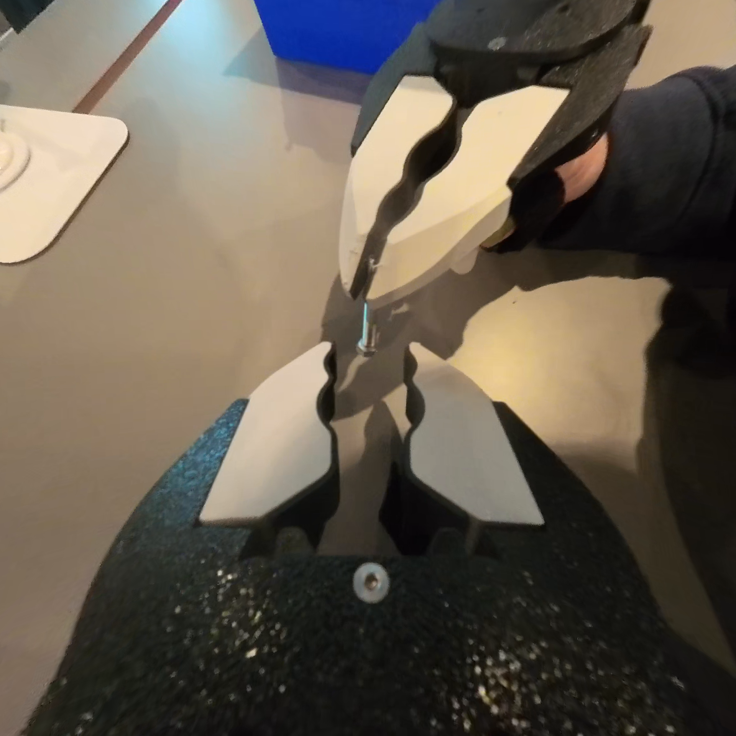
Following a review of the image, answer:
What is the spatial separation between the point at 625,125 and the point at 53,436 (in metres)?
0.380

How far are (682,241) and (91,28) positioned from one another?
0.634 metres

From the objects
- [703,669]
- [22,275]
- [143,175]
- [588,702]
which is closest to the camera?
[588,702]

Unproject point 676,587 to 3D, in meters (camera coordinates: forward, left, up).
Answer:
(0.148, -0.148, -0.105)

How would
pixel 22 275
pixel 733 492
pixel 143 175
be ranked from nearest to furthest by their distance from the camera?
pixel 733 492, pixel 22 275, pixel 143 175

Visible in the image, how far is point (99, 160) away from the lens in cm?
27.6

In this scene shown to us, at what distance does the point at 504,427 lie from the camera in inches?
3.34

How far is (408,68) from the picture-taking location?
12.7 centimetres

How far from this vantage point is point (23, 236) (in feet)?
0.820

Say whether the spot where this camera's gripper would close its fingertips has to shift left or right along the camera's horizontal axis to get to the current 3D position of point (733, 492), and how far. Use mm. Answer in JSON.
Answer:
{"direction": "right", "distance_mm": 188}

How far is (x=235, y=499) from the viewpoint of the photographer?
2.60 inches

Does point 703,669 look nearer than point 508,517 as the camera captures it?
No

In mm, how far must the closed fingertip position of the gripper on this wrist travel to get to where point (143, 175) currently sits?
284

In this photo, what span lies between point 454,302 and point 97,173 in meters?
0.326

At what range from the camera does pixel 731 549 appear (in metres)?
0.151

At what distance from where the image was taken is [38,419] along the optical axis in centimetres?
19.9

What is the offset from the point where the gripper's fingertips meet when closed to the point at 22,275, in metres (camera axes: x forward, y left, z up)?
(0.097, 0.271, 0.063)

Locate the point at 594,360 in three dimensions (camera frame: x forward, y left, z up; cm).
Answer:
(18.9, -13.8, 0.4)

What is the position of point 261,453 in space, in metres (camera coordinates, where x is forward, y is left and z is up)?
(0.077, 0.026, -0.021)

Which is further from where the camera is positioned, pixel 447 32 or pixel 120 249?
pixel 120 249

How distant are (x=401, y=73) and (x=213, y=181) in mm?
204

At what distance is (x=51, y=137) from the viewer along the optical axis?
11.44 inches

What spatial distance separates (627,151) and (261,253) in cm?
23.3

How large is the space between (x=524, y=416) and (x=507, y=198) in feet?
0.411

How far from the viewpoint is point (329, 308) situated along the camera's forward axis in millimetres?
214

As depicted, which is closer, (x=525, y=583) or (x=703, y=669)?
(x=525, y=583)

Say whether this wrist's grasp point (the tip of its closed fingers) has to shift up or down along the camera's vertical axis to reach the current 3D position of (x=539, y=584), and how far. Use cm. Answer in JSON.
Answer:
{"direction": "down", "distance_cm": 4.6}
